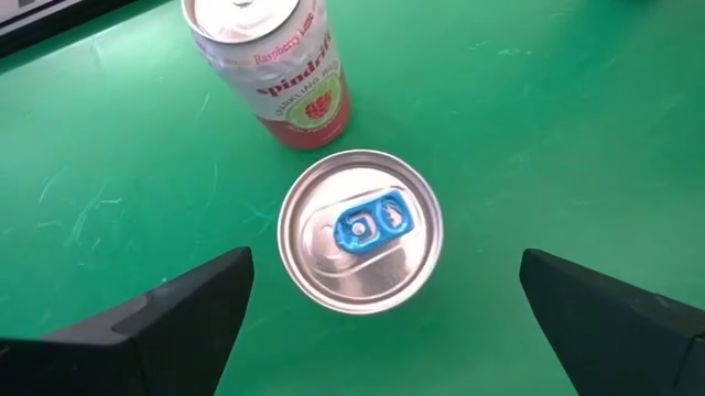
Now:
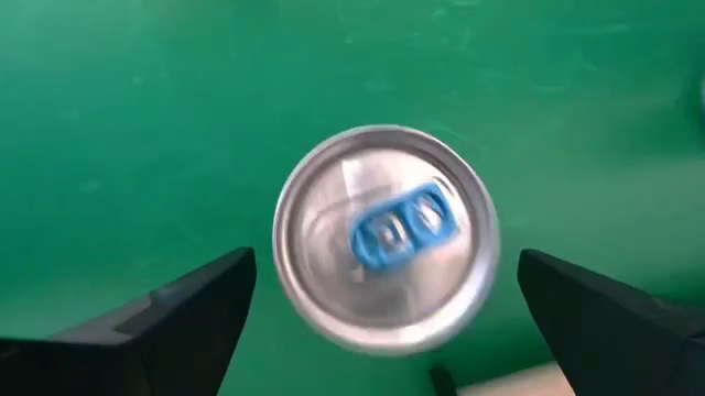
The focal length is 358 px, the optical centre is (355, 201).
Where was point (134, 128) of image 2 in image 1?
[288, 353]
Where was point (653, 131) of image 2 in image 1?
out of view
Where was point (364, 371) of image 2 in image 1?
out of view
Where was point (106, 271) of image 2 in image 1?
out of view
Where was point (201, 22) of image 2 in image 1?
hidden
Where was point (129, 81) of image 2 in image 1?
[278, 308]
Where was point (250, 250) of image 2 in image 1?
on the gripper
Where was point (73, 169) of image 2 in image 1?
out of view
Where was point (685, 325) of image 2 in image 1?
on the gripper
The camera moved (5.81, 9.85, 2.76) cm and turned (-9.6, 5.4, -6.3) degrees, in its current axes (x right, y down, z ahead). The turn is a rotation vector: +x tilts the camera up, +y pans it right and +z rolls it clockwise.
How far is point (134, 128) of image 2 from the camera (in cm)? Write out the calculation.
Same point in image 1: (288, 353)
Lens distortion: small
Corrected for the turn = (288, 353) rotated by (9.6, -5.4, 6.3) degrees = (244, 279)
Disparity in y = 279 - 128 = 151 px
Pixels from centre = 279 - 201 = 78 px
Depth = (focal length * move down - pixels from centre * move ahead) / disparity = (358 * 9.85 - 78 * 2.76) / 151 = (3526.3 - 215.28) / 151 = 3311.02 / 151 = 21.9 cm
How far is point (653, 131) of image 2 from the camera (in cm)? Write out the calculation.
Same point in image 1: out of view, so can't triangulate
Depth by eye ≈ 20.6 cm
